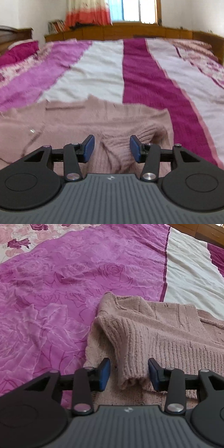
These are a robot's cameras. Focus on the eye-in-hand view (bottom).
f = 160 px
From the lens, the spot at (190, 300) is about 343 millimeters away.
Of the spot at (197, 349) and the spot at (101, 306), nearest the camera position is the spot at (197, 349).
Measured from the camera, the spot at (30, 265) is 323 millimeters away.
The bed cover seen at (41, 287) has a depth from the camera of 271 millimeters.
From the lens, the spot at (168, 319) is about 272 millimeters away.
